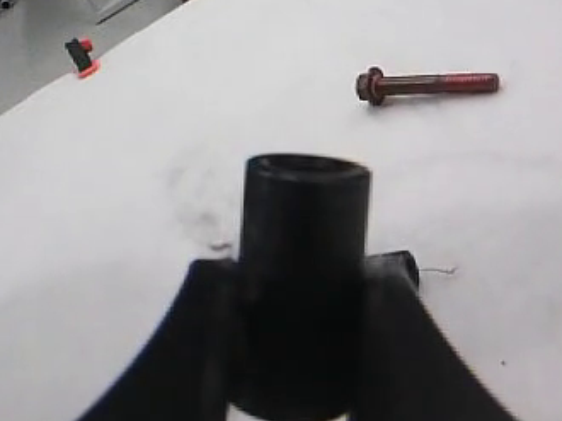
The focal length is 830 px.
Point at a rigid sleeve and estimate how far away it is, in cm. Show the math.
Location: (303, 227)
Edges: (240, 284), (362, 295)
Size in pixels = √((362 - 240)² + (295 - 284)²) = 122 px
True size ≈ 1.6 cm
Depth = focal length × true size / size in pixels = 830 × 1.6 / 122 = 10.9 cm
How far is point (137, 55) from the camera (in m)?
0.623
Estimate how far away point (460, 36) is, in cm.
43.2
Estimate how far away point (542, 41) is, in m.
0.396
